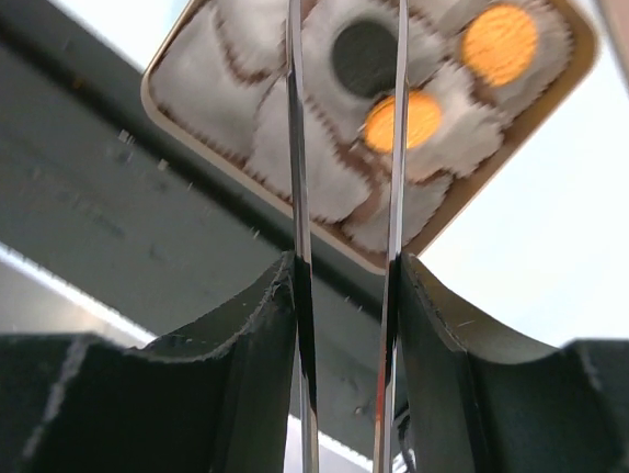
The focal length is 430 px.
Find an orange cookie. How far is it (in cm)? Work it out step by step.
Location: (499, 42)
Edges: (477, 72), (525, 12)
Size in the image = sqrt((525 - 477)^2 + (72 - 12)^2) = 77 px
Real size ≈ 4.4 cm
Depth = focal length * real size / size in the image = 430 * 4.4 / 77 = 24.6 cm
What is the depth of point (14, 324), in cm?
31.5
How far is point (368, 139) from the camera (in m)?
0.266
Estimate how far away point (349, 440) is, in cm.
38.6
